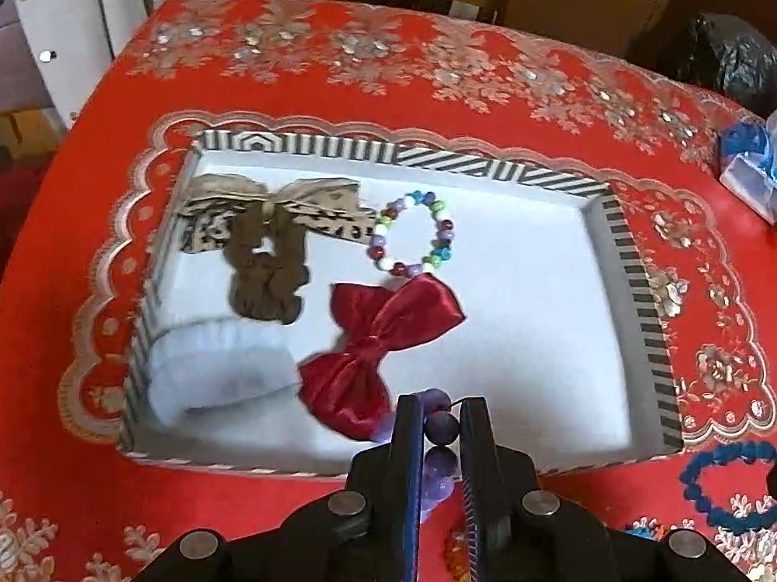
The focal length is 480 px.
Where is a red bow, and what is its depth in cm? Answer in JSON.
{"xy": [342, 392], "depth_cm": 25.2}
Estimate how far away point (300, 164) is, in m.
0.332
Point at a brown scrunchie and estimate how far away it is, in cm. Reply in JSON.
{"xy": [269, 277], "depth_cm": 26.7}
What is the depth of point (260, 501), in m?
0.227
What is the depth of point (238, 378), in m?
0.225
